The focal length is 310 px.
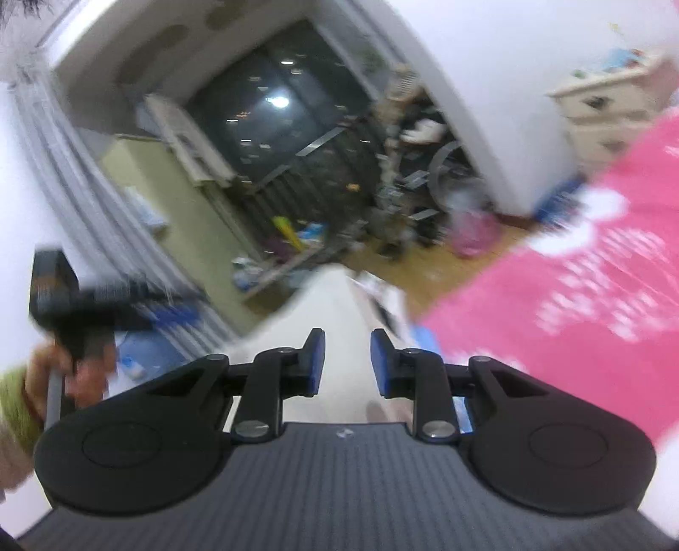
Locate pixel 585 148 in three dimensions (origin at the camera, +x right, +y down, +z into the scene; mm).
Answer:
(1105, -517, 1061)

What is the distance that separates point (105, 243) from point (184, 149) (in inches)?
47.19

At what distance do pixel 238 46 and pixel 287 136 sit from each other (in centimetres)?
116.9

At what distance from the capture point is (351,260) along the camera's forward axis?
2901 millimetres

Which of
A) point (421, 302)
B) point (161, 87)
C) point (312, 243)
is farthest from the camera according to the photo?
point (161, 87)

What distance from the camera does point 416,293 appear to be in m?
1.693

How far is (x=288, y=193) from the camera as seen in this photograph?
318.7 centimetres

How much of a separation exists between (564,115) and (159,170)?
7.363 ft

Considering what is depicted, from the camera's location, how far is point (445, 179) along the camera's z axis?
5.887 feet

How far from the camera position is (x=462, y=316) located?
1.513 feet

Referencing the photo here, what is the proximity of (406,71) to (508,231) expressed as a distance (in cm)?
108.7

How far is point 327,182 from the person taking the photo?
3.179m

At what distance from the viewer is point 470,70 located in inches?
47.51

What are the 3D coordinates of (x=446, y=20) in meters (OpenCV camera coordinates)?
(0.493, -1.157, 1.121)

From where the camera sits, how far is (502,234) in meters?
1.574

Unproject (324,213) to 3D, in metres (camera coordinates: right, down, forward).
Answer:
(-0.197, -0.507, 3.256)

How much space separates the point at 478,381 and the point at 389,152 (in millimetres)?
1940

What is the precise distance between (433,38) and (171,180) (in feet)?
5.669

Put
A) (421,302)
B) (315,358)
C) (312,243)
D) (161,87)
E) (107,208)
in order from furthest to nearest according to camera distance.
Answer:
1. (161,87)
2. (312,243)
3. (421,302)
4. (107,208)
5. (315,358)

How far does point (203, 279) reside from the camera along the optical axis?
1565 millimetres

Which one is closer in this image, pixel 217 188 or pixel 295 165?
pixel 217 188

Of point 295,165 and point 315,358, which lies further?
point 295,165

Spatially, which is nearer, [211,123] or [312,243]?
[312,243]
